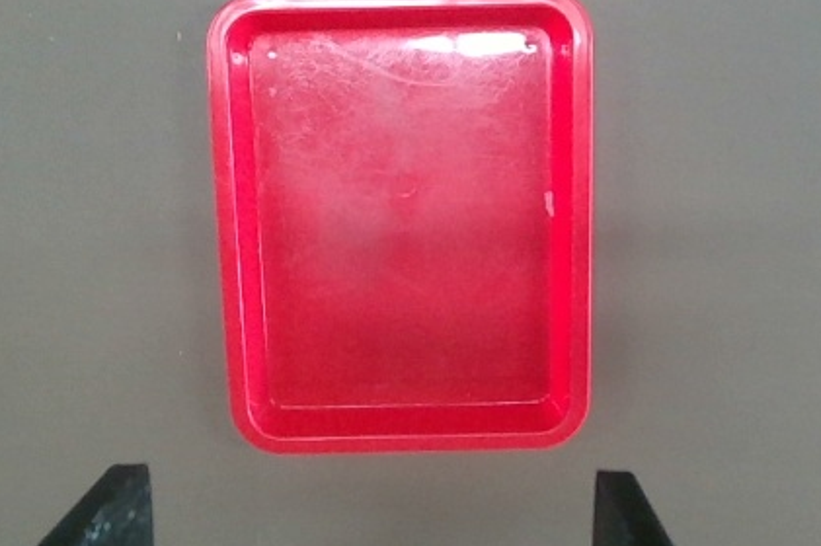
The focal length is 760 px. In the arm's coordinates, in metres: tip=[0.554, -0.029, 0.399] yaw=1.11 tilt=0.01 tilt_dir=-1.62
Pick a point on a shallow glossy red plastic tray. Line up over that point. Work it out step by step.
Shallow glossy red plastic tray: at (402, 215)
Spot straight below the gripper: (416, 226)
Error right in the image: about -0.010 m
Error up in the image: about 0.009 m
Image right, in the arm's axes = (cos(yaw), sin(yaw)) = (cos(1.11), sin(1.11)) = (0.445, 0.896)
Image up, in the arm's axes = (-sin(yaw), cos(yaw)) = (-0.896, 0.445)
Move = error right * image right + error up * image up = -0.010 * (0.445, 0.896) + 0.009 * (-0.896, 0.445) = (-0.013, -0.005) m
Target = tip + move = (0.554, -0.029) + (-0.013, -0.005) = (0.541, -0.034) m
Distance to move = sqrt((-0.013)^2 + (-0.005)^2) = 0.014 m
Lined up to begin with (within 0.02 m)? 0.014 < 0.02, so yes
